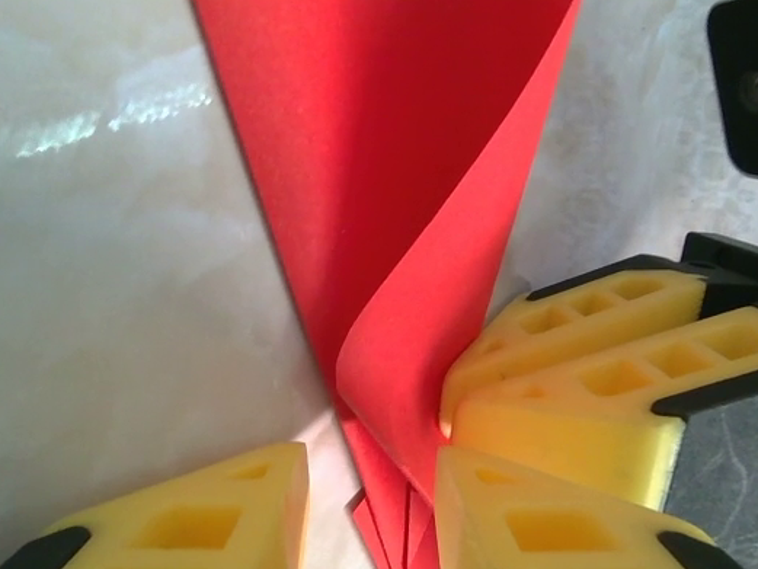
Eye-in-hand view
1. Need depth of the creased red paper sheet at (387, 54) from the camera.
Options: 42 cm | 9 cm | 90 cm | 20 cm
9 cm
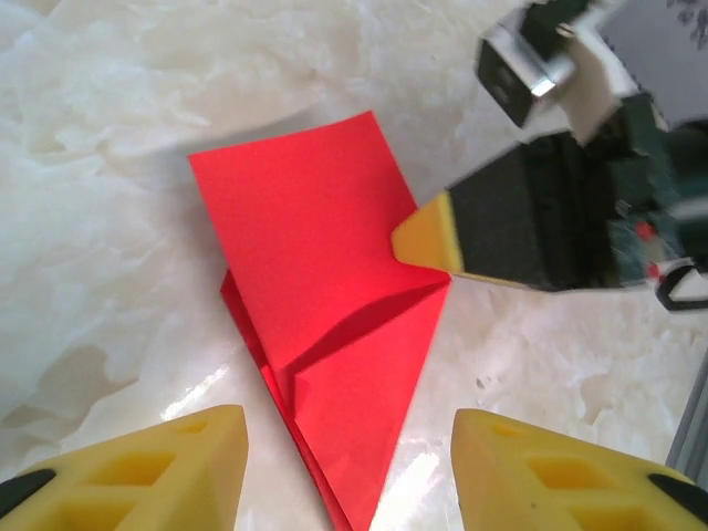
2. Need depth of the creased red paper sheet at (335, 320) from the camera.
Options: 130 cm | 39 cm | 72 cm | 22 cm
22 cm
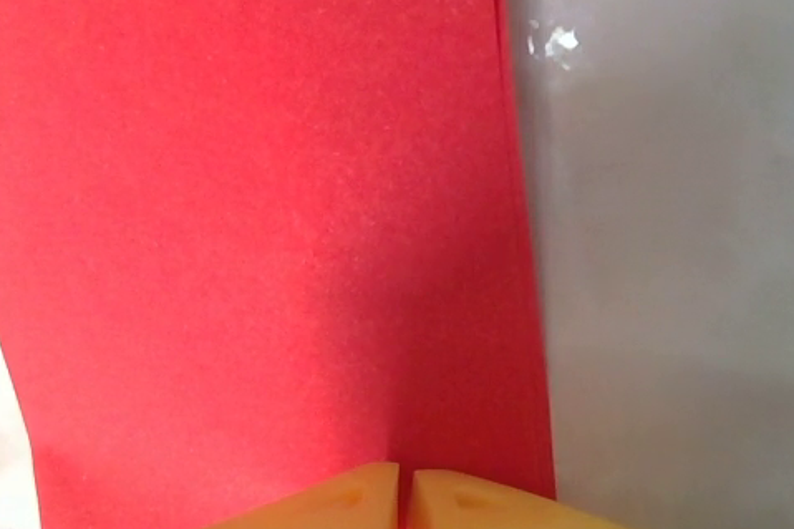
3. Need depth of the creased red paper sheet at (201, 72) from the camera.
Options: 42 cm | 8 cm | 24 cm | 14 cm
8 cm
